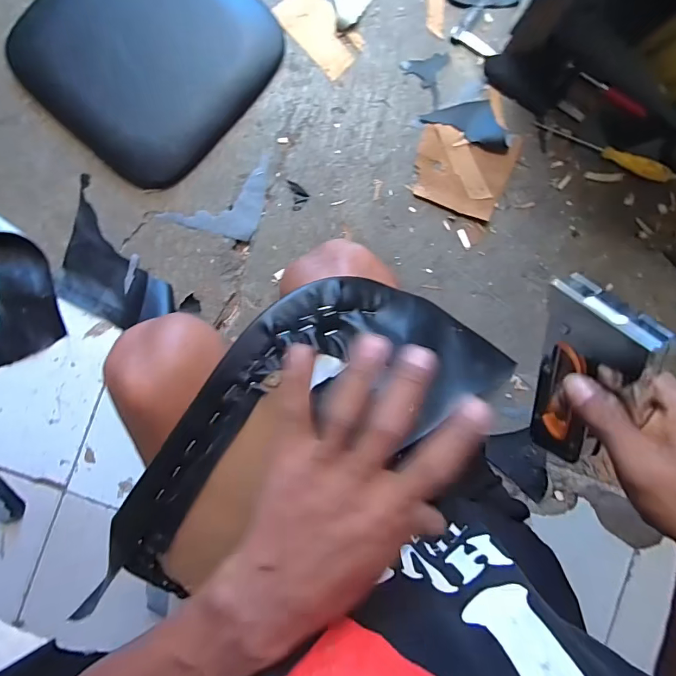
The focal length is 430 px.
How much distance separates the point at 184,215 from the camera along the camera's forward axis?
2.223ft

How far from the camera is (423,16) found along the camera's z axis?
0.648 m

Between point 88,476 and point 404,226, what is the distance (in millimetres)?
648

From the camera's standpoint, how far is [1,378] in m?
0.679

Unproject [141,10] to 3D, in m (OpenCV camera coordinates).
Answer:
(-0.313, -0.522, 0.597)

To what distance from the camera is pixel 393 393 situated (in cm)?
26.2

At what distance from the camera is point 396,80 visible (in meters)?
0.661

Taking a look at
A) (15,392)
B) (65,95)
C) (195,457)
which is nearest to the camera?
(195,457)

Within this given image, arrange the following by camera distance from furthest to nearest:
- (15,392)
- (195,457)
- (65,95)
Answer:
(15,392), (65,95), (195,457)

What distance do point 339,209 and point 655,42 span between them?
541 mm

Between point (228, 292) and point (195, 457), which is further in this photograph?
point (228, 292)

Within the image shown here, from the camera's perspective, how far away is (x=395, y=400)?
262mm

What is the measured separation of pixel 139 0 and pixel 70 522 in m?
0.838

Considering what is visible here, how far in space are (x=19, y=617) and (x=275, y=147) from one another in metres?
0.848

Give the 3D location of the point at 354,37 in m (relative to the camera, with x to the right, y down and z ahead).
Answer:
(0.026, -0.502, 0.645)

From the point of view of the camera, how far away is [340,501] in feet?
0.855

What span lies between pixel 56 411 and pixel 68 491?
4.97 inches

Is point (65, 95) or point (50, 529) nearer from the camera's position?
point (65, 95)

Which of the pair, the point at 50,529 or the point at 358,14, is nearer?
the point at 358,14

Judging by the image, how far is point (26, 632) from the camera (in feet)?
2.388

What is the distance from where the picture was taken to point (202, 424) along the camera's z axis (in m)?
0.353

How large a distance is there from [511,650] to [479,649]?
0.68 inches

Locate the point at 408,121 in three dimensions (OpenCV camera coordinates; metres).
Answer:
(0.115, -0.365, 0.670)
